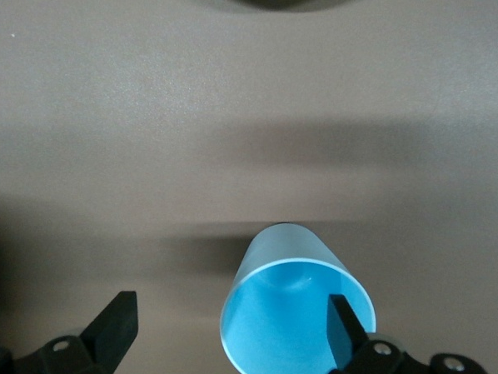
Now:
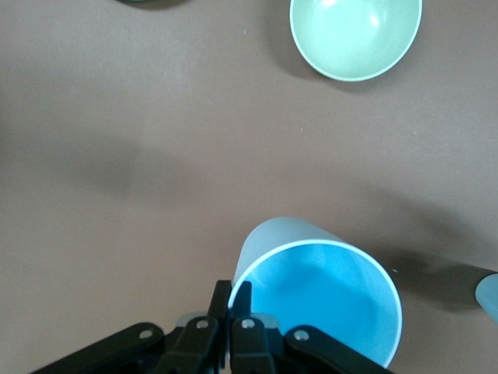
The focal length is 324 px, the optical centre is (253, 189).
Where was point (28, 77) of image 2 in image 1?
[142, 192]
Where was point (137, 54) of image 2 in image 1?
[324, 98]
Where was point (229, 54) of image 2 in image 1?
[494, 47]
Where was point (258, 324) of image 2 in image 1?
on the gripper
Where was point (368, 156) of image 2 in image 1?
out of view
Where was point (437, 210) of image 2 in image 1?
out of view
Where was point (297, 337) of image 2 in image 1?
on the gripper
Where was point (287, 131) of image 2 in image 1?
out of view
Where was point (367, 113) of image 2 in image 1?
out of view
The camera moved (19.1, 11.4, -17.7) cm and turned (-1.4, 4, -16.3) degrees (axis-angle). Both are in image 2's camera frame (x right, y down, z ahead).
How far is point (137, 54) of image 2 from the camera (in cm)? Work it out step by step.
In image 1: (324, 98)
Lens distortion: small
Without the rotation = (324, 98) rotated by (1.4, -4, 16.3) degrees = (325, 111)
Shift in x = 325 - 137 = 188 px
Pixels from centre = 325 - 253 = 72 px
Depth = (focal length * move right - pixels from centre * move ahead) / shift = (324 * 19.1 - 72 * (-17.7)) / 188 = (6188.4 - (-1274.4)) / 188 = 7462.8 / 188 = 39.7 cm
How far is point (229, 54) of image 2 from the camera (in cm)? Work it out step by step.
In image 1: (494, 47)
Lens distortion: small
Without the rotation = (494, 47) rotated by (1.4, -4, 16.3) degrees = (492, 113)
Shift in x = 492 - 229 = 263 px
Pixels from centre = 492 - 253 = 239 px
Depth = (focal length * move right - pixels from centre * move ahead) / shift = (324 * 19.1 - 239 * (-17.7)) / 263 = (6188.4 - (-4230.3)) / 263 = 10418.7 / 263 = 39.6 cm
